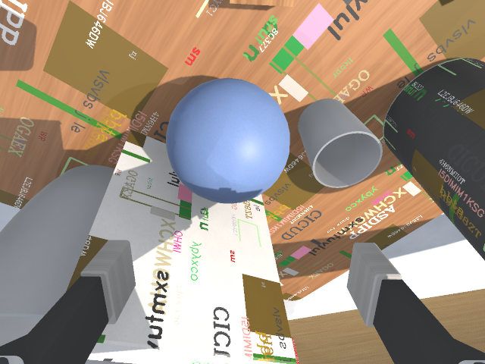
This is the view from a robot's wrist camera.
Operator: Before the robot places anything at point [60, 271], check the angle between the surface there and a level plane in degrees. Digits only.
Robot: 89
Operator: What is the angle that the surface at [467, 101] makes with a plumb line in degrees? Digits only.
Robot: 0
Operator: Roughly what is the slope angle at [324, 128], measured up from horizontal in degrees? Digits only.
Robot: 87
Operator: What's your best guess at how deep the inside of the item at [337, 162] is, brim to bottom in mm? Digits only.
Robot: 44
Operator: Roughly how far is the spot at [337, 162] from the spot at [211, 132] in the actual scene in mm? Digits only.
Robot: 100
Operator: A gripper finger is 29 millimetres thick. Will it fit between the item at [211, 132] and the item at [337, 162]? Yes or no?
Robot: No
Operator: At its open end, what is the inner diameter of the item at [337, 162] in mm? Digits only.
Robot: 37
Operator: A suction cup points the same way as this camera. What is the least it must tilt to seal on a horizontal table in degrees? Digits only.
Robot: 41
